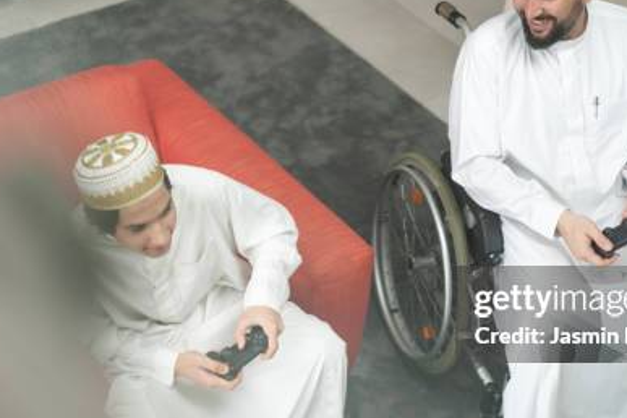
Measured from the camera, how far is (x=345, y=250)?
1820 mm

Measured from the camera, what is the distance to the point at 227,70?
287 centimetres

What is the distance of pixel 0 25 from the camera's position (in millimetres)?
2939

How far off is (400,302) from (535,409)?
1.56 feet

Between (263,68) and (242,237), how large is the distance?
4.33 ft

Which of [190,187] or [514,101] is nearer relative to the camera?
[190,187]

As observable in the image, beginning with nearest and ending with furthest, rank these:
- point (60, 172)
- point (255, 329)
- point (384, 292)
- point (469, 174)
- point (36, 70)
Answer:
point (60, 172), point (255, 329), point (469, 174), point (384, 292), point (36, 70)

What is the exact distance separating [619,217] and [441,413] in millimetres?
526

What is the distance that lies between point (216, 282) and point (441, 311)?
487mm

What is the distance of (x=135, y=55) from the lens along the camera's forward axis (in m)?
2.88

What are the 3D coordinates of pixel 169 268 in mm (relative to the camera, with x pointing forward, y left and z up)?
(1510, 204, -84)

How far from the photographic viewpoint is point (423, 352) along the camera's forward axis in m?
2.08

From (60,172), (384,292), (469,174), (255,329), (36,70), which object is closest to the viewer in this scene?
(60,172)

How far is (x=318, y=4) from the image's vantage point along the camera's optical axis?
10.4 feet

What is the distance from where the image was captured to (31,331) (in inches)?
8.7

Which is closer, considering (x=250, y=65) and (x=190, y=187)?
(x=190, y=187)

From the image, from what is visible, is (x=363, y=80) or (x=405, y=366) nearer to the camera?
(x=405, y=366)

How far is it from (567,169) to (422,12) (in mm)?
1408

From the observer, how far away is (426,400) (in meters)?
2.11

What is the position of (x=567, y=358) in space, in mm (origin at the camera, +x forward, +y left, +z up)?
(1767, -429, -253)

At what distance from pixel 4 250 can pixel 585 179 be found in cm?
173

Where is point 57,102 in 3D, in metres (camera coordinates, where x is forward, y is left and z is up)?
(1.30, 0.31, 0.13)

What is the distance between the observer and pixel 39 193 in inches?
10.1
